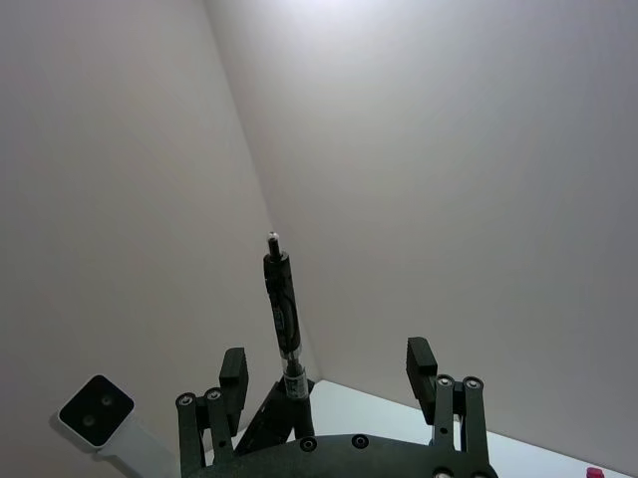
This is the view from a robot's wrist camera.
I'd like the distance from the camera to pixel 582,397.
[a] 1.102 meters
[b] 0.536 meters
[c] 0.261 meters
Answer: [b]
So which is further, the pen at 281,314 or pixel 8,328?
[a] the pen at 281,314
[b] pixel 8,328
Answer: [b]
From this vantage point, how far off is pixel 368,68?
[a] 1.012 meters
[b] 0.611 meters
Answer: [b]
